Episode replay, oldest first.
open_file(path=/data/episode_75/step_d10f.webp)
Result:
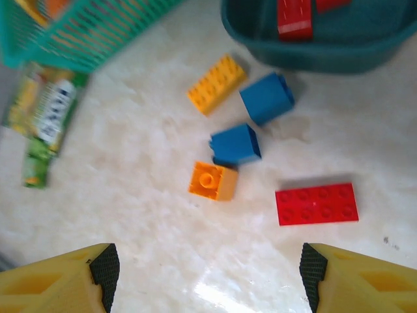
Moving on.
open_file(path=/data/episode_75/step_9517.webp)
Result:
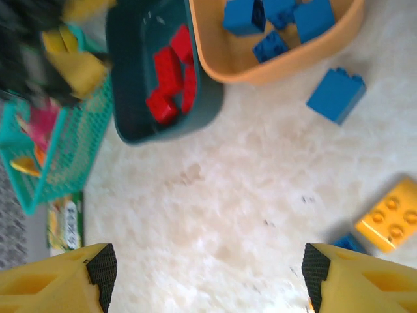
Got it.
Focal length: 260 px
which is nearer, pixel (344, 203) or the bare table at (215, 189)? Pixel (344, 203) is nearer the lens.
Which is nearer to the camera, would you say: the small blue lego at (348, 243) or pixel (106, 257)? Looks like pixel (106, 257).
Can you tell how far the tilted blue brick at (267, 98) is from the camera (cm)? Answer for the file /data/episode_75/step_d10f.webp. It's 23.8 cm away.
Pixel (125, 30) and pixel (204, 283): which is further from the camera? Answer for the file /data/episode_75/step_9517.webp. Probably pixel (125, 30).
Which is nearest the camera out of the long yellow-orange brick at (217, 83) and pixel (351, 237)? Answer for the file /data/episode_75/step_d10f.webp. Pixel (351, 237) is closer to the camera.
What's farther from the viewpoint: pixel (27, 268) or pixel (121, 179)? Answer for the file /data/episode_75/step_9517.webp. Pixel (121, 179) lies farther out.
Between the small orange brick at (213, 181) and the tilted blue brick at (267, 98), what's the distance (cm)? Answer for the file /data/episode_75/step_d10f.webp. 9.2 cm or so.
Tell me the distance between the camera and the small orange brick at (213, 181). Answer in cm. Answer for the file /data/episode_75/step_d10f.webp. Roughly 23.8 cm.
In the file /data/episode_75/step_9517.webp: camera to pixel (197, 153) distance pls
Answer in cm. About 36.3 cm.
